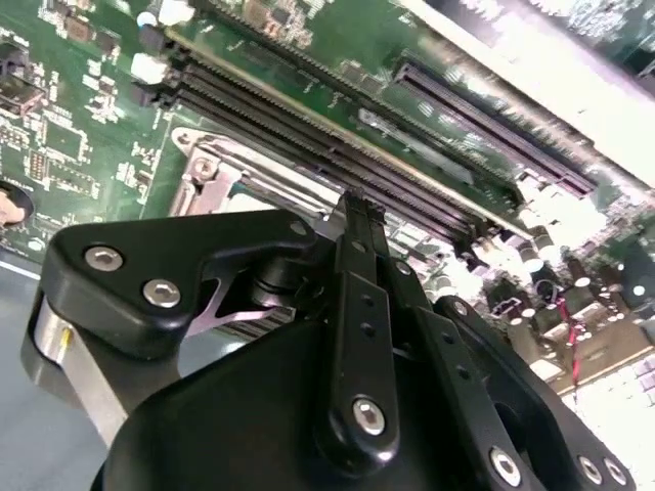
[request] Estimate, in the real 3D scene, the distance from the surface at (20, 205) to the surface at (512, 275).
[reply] 238 mm
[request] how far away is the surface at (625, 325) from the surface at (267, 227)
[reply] 176 mm
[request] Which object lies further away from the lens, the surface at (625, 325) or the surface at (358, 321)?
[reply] the surface at (625, 325)
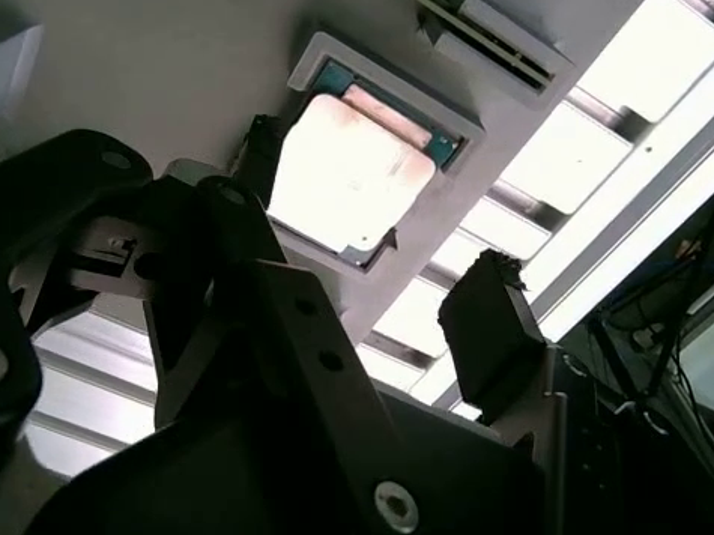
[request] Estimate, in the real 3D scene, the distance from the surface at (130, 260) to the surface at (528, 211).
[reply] 152 mm
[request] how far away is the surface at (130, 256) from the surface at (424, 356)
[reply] 172 mm
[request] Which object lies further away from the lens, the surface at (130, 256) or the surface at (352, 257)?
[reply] the surface at (352, 257)
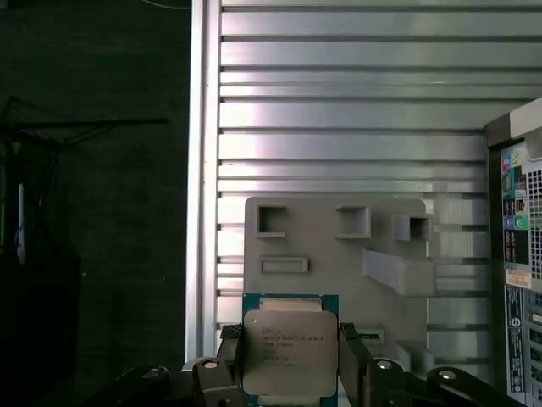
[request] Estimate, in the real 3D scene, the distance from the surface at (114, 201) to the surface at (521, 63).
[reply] 1247 mm
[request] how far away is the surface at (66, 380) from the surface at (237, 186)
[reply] 1249 mm
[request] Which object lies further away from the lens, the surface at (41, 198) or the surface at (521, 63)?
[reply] the surface at (41, 198)
